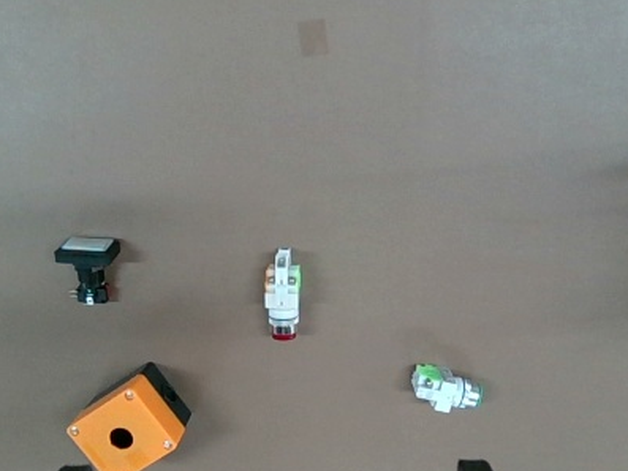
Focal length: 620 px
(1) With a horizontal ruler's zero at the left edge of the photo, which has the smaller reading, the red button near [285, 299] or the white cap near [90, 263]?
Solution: The white cap
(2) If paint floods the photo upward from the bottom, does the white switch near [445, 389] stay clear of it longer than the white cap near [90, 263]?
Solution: No
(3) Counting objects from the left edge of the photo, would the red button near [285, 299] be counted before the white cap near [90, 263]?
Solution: No
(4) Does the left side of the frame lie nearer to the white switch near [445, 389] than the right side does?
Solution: No
